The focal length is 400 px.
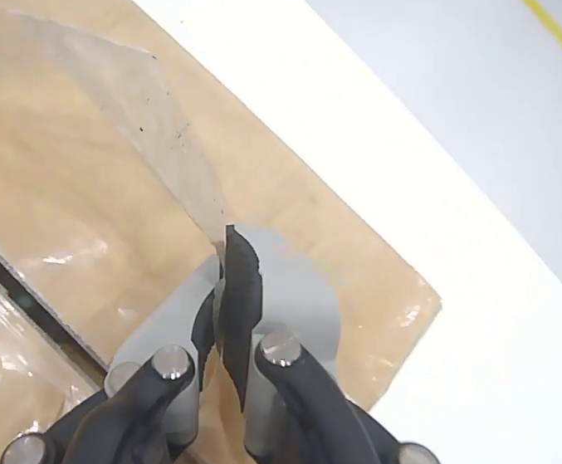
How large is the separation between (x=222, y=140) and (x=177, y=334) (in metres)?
0.104

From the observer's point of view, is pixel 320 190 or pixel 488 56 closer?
pixel 320 190

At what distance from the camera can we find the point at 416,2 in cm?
151.3

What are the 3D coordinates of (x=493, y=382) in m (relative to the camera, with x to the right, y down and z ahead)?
(0.194, 0.139, 0.375)

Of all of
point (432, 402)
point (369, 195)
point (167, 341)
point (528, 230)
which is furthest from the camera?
point (528, 230)

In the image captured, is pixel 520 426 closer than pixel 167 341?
No

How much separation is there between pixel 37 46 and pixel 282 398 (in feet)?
0.537

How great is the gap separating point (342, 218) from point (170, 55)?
10.6 centimetres

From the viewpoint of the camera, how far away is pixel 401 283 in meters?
0.180

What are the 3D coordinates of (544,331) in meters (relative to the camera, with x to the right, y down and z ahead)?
(0.261, 0.100, 0.413)

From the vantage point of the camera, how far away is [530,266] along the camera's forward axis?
0.434 meters

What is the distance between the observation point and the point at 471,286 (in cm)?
40.1

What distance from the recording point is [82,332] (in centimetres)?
12.3

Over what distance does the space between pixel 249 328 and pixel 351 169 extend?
0.319 metres

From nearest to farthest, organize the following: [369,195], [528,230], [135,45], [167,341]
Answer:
[167,341] < [135,45] < [369,195] < [528,230]

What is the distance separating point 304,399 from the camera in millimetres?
76

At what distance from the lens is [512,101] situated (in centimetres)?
151.7

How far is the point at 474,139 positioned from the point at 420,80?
262 mm

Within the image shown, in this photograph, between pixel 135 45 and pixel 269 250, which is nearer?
pixel 269 250

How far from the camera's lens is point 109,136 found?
151 millimetres

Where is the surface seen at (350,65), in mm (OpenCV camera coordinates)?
(71, -174, 440)

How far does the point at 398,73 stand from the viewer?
1363mm

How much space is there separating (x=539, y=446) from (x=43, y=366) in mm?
432
